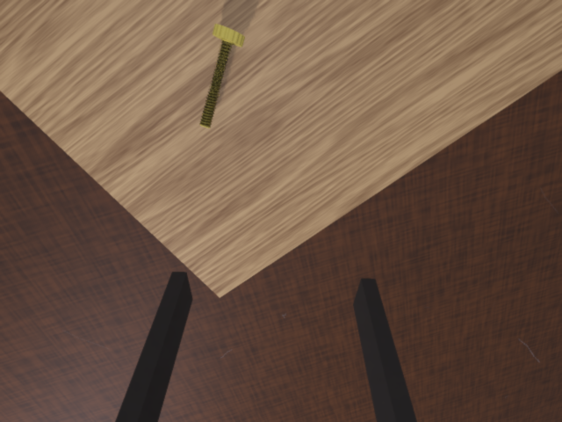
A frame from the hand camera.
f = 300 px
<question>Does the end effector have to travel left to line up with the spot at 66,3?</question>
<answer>yep</answer>
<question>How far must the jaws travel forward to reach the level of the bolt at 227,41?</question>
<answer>~0.065 metres</answer>
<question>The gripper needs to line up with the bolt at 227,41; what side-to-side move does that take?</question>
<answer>left by 0.019 metres</answer>
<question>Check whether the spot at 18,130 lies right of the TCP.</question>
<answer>nope</answer>
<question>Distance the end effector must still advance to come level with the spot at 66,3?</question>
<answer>~0.067 metres</answer>
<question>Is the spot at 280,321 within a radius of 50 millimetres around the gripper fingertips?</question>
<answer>nope</answer>
